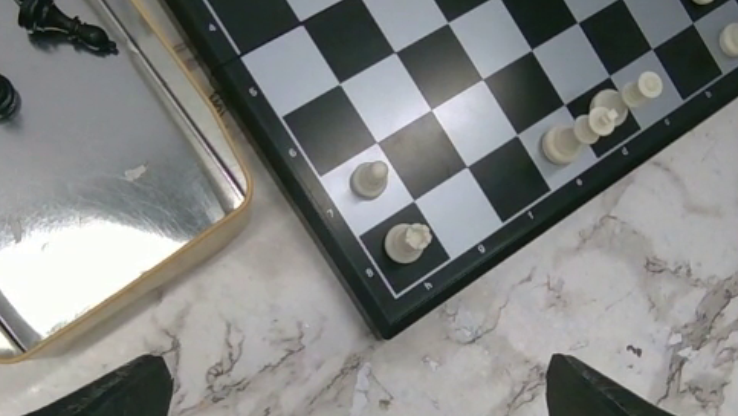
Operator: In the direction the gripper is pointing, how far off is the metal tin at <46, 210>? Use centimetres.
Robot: 12.4 centimetres.
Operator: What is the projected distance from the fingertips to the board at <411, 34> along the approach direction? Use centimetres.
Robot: 21.0 centimetres.
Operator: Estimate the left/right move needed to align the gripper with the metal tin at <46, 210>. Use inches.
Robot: 5.4 inches left.
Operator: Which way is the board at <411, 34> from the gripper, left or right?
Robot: Right.
